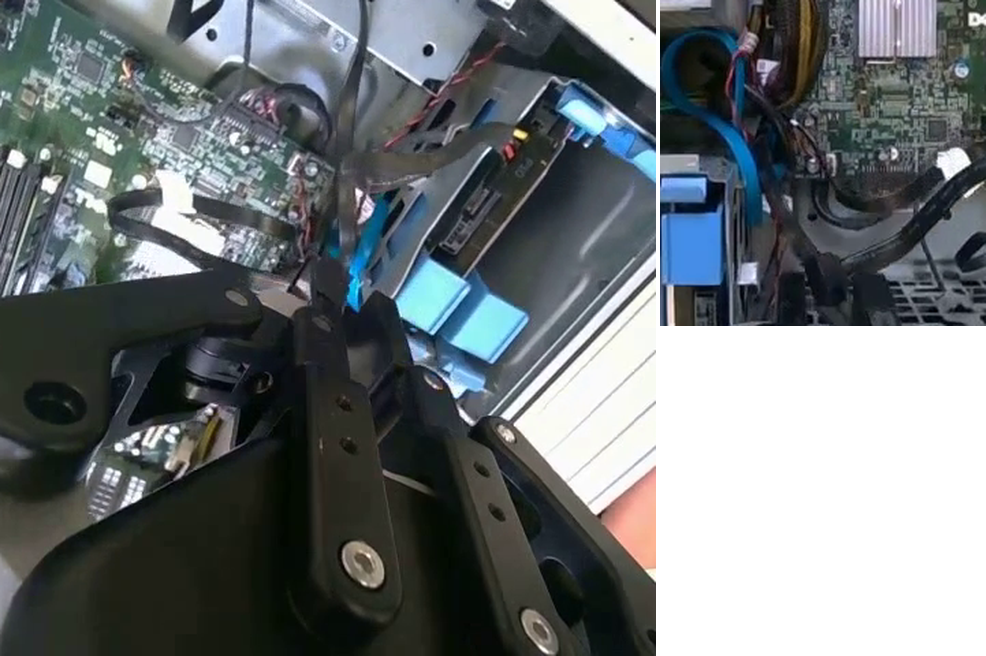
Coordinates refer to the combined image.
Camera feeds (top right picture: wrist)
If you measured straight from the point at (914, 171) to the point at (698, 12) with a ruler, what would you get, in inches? 7 inches
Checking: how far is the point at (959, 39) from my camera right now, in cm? 34 centimetres
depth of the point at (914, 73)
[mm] 343 millimetres
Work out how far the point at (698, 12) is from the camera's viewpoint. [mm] 198 millimetres
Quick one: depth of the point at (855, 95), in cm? 34 centimetres
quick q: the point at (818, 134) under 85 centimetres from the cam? yes
